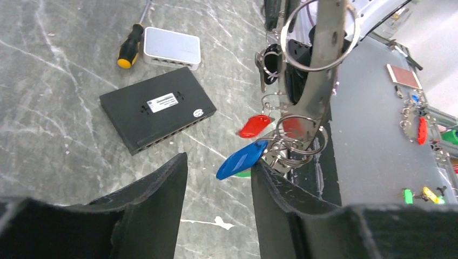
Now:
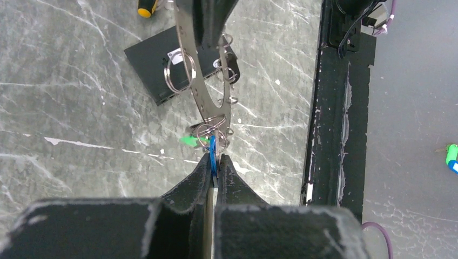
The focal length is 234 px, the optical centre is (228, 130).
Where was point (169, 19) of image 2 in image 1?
[148, 71]
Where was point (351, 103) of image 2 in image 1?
[320, 153]
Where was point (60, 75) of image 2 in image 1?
[15, 120]
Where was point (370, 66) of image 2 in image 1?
[329, 121]
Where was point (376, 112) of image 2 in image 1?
[342, 161]
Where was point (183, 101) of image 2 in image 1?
[161, 150]
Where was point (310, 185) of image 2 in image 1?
hidden
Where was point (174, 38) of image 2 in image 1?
[155, 87]
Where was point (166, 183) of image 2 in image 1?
hidden
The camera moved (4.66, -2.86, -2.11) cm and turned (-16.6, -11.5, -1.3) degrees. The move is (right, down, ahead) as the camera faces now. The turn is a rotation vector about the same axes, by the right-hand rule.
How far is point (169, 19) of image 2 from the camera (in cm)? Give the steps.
Match in image 1: (148, 71)
Lens distortion: small
With the camera's turn undone = (148, 71) rotated by (16.6, 11.5, 1.3) degrees = (194, -6)
Disparity in x = 194 - 169 = 25 px
Pixels from centre = 194 - 228 = -34 px
Depth = (focal length * move right - pixels from centre * move ahead) / disparity = (234 * 4.66 - (-34) * (-2.11)) / 25 = (1090.44 - 71.74) / 25 = 1018.7 / 25 = 40.7 cm
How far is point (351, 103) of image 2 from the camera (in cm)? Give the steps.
Match in image 1: (320, 153)
Lens distortion: small
With the camera's turn undone = (320, 153) rotated by (16.6, 11.5, 1.3) degrees = (382, 86)
Disparity in x = 382 - 351 = 31 px
Pixels from centre = 382 - 228 = 154 px
Depth = (focal length * move right - pixels from centre * move ahead) / disparity = (234 * 4.66 - 154 * (-2.11)) / 31 = (1090.44 - (-324.94)) / 31 = 1415.38 / 31 = 45.7 cm
